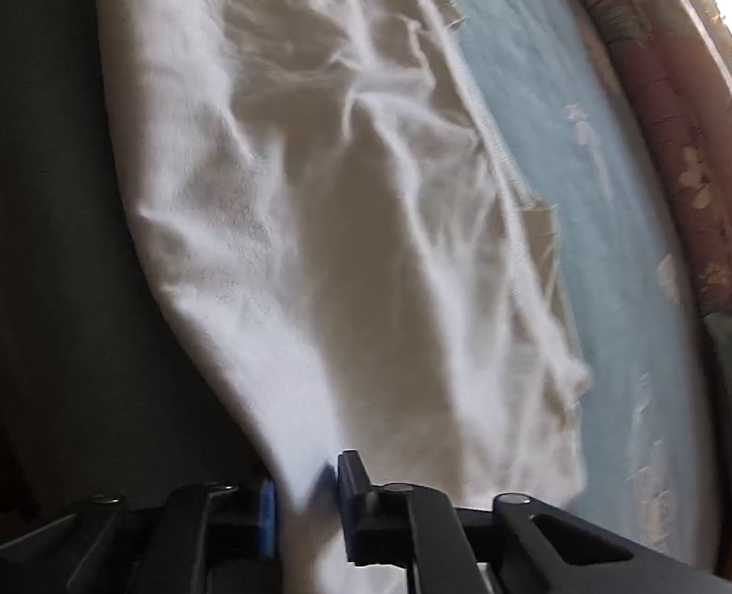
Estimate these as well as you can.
(1) Say which is nearer to the lens: the point at <326, 283> or the point at <675, 179>.
Solution: point at <326, 283>
(2) Tell me the distance from the camera to the point at <153, 335>. Report lengths in mm. Roughly is fine. Just the number.
Solution: 122
(3) What's the camera depth reading for the point at <35, 273>? Report lengths in mm. Roughly is fine. Just the number.
Solution: 121
(4) Which lies at a shorter distance from the camera: the point at <90, 282> or the point at <304, 274>?
Solution: point at <90, 282>
(5) If I'm looking through this camera, how far away is the point at <705, 348>? Report lengths in mm. Roughly is fine. Just the number.
Solution: 780
(6) Distance of the point at <35, 273> relative to the point at <90, 282>? Report lengths in mm. Roughly is fine. Just the number.
Solution: 16
(7) Can you measure the point at <326, 283> to the point at <304, 274>? Report lengths in mm. Roughly is fine. Just the number.
Solution: 9
